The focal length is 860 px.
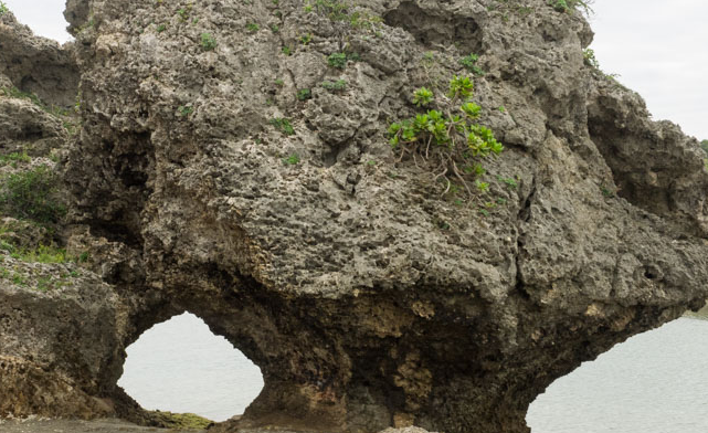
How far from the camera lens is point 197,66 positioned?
11324 millimetres

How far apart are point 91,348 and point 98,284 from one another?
97cm

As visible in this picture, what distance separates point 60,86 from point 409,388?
11267mm

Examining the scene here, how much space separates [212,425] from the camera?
12.8 metres

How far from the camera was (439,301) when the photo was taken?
11.0m

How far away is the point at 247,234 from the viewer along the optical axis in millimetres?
10573

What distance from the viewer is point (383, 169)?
11.2 meters

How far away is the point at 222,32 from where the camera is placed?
11.8 metres

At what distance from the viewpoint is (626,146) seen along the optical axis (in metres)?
14.3

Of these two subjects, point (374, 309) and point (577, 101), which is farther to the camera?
point (577, 101)

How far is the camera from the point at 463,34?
12.9 m

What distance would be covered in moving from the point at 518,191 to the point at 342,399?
146 inches

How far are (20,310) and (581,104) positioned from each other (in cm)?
892

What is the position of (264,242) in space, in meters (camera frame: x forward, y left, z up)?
(10.52, 1.09, -0.31)

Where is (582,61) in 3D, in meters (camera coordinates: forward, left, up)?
(13.44, -3.40, 2.35)

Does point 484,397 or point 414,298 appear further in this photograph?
point 484,397

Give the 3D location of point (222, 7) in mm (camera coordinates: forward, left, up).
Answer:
(11969, 1851, 2971)

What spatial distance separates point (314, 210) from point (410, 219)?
1184mm

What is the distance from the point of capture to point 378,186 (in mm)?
10974

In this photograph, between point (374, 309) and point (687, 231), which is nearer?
point (374, 309)

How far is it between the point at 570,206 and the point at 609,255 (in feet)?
3.27
